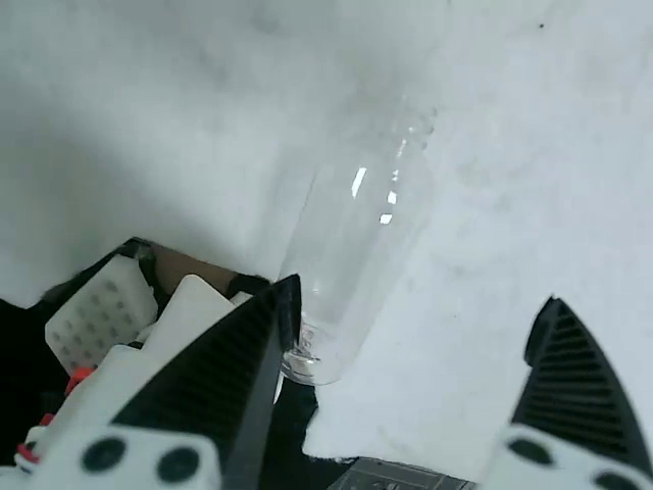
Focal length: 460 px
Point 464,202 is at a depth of 0.180 m.
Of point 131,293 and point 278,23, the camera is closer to point 278,23.
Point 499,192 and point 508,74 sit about 0.043 m from each other.
